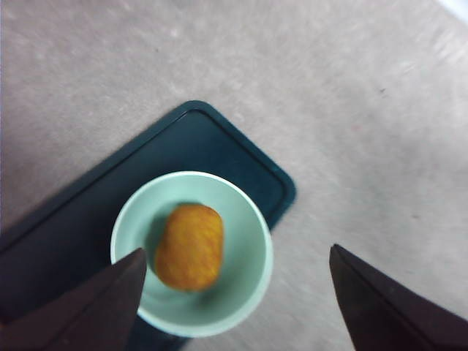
**Do you know how wide the yellow-brown fruit at (189, 247) is? Give it in centimeters.**
5.3 cm

**How far from the camera would you say the yellow-brown fruit at (189, 247) is? Give it in centimeters.**
26.1 cm

